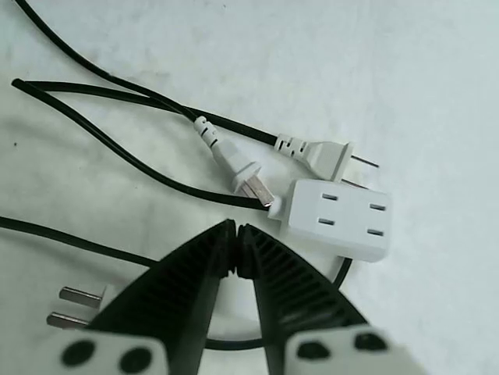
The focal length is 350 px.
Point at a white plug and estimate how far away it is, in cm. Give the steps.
Position in the image: (341, 219)
Edges: (272, 205), (389, 230)
Size in the image = √((389 - 272)² + (230 - 205)²) = 120 px
Actual size ≈ 5.4 cm
Distance = focal length · actual size / size in the image = 350 · 5.4 / 120 = 15.8 cm
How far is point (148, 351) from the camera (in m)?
0.073
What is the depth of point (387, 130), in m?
0.202
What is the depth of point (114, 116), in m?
0.182
